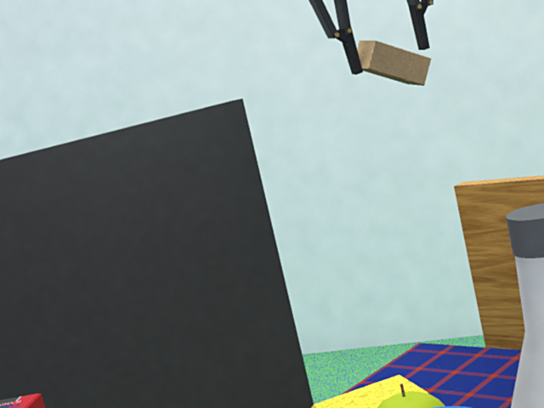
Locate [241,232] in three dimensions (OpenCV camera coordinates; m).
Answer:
(-0.035, 0.033, 1.031)

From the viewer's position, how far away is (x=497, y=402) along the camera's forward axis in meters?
0.749

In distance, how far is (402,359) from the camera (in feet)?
2.964

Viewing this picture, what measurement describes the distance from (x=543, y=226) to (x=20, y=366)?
23.32 inches

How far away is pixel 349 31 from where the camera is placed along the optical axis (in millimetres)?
916

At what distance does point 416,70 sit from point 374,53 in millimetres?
55

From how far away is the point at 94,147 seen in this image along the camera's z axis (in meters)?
0.897

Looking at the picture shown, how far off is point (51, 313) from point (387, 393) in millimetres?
331

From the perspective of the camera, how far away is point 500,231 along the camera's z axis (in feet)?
3.263

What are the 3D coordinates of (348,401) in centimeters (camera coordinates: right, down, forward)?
(6.5, 16.9, 75.4)

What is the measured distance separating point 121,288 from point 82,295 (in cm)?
4.7

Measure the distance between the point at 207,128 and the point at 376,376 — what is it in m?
0.337

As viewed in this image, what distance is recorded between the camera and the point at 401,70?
936 millimetres

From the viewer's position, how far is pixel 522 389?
0.393m

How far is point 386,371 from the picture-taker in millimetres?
879

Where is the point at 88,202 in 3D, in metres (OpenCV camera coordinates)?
(-0.183, -0.001, 0.889)

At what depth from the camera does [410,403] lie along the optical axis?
645 mm
